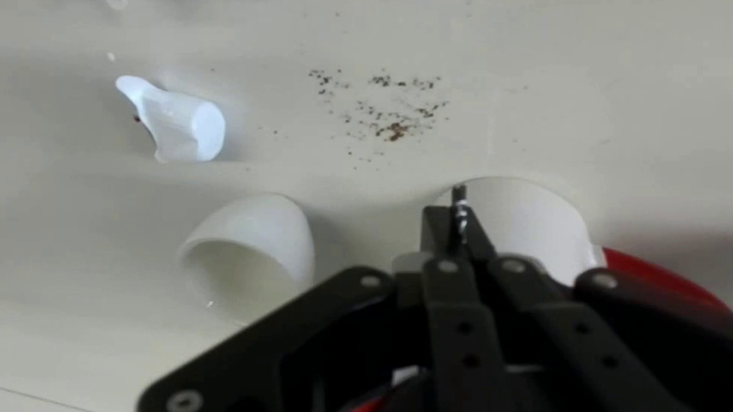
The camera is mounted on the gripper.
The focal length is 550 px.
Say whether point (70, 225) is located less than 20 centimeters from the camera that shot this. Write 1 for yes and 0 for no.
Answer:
0
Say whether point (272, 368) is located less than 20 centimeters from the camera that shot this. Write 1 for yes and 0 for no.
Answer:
1
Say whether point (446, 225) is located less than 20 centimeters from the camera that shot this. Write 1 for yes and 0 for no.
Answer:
1
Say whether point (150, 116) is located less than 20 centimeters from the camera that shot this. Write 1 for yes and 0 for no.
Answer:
0
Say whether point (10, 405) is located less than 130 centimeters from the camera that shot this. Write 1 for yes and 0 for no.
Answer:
1
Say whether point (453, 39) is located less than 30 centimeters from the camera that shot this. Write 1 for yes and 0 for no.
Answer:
1
